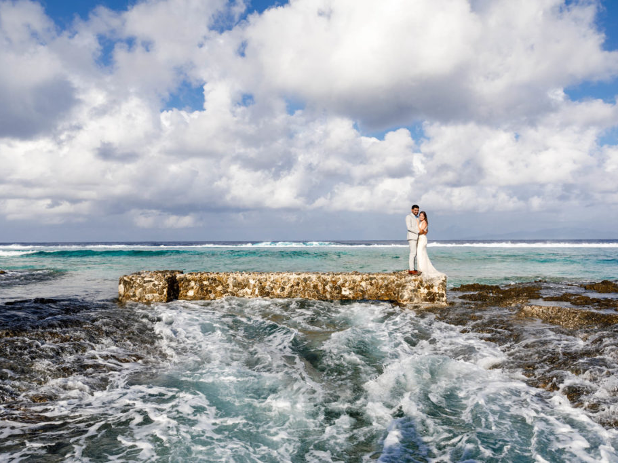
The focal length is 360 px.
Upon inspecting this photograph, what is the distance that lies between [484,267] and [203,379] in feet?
66.2

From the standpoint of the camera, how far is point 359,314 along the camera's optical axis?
8.19 meters

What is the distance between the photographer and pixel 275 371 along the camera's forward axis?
4947 millimetres

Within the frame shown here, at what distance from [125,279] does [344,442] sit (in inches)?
296

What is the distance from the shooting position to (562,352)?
207 inches

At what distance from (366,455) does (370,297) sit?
21.1ft

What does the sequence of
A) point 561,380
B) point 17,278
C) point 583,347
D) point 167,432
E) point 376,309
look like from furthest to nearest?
1. point 17,278
2. point 376,309
3. point 583,347
4. point 561,380
5. point 167,432

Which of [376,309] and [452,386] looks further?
[376,309]

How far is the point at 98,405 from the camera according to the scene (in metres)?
3.83

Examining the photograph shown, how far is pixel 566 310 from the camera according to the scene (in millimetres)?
7435

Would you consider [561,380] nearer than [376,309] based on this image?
Yes

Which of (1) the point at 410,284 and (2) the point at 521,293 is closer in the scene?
(1) the point at 410,284

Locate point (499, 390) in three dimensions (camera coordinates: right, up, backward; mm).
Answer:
(2287, -1910, -4365)

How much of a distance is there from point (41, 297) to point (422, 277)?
962cm

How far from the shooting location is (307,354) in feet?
18.5

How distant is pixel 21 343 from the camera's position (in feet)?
16.2

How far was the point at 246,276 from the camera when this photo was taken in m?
9.52

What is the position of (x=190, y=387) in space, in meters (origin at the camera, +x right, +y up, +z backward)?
(-1.45, -1.92, -4.40)

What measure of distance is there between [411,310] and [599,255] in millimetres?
35373

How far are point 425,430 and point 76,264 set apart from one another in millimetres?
25671

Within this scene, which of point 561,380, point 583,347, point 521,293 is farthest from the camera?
point 521,293

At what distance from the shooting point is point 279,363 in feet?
17.2

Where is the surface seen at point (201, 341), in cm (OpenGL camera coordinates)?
(-186, -191, -617)
